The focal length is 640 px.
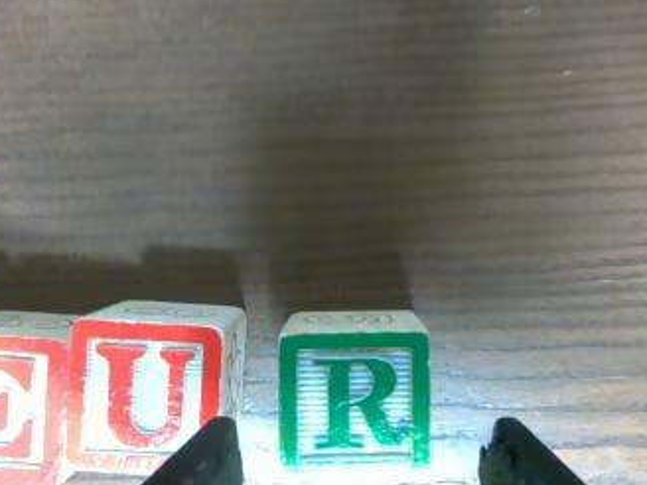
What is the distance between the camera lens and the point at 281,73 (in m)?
0.154

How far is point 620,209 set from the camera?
0.152m

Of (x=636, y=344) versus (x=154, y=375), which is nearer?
(x=154, y=375)

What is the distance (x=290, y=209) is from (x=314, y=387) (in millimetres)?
47

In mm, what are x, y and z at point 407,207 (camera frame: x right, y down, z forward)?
(20, -8, 154)

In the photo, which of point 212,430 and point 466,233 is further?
point 466,233

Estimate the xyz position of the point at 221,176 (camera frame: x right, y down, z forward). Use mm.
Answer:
(-24, -16, 155)

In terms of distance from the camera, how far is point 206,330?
0.126 metres

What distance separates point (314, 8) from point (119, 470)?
0.362 feet

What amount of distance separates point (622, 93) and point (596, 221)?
32 millimetres

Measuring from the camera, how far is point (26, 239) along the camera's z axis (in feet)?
0.514

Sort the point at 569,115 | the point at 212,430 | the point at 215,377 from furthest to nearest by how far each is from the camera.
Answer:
the point at 569,115, the point at 215,377, the point at 212,430

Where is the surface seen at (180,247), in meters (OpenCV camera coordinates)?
(-0.034, 0.001, 0.156)

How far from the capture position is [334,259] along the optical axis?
0.508 ft

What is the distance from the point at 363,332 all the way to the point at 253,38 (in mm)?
76

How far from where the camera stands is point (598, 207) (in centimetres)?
15.3

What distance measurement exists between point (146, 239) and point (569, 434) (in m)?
0.113

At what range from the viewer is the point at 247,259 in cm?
15.5

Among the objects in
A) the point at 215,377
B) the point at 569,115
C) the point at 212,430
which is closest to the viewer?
the point at 212,430

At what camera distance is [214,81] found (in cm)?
15.4

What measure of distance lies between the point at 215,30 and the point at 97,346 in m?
0.078

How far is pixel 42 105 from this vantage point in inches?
6.12
